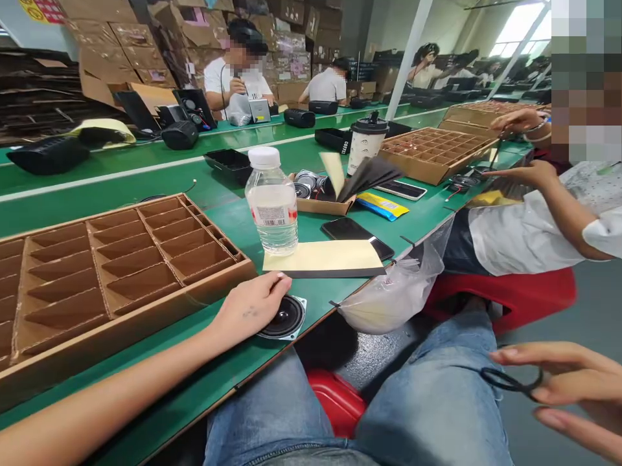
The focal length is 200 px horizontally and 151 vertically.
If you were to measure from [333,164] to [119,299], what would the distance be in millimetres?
460

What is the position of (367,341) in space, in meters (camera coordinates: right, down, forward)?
(0.245, 0.626, 0.873)

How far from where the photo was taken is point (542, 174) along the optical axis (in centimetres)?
48.0

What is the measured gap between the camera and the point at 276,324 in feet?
0.827

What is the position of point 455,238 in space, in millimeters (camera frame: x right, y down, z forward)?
(472, 22, 662)

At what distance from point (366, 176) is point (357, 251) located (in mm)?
211

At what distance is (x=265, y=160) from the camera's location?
0.212m

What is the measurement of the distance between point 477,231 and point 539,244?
135 millimetres

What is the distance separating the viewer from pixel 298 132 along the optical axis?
4.289 ft

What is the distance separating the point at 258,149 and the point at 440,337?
87.2 cm

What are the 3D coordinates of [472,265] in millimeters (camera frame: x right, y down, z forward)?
(509, 135, 640)

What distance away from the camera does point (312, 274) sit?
352 mm

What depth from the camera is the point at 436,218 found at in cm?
46.9

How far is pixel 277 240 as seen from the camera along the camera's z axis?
0.309m

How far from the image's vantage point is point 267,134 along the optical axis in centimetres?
136.0

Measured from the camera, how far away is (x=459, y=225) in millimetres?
680
